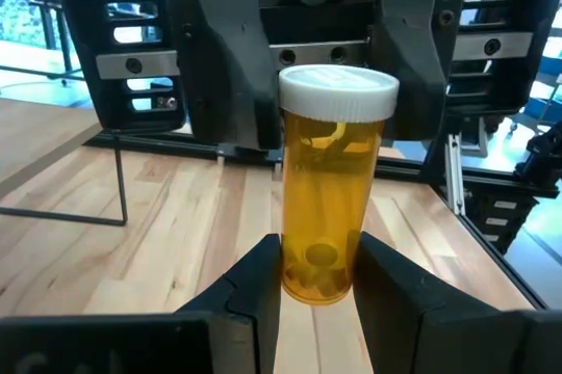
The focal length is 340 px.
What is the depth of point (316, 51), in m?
0.130
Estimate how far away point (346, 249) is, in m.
0.089
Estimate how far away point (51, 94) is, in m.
3.031
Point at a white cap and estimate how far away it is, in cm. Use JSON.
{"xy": [328, 92], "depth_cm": 6.7}
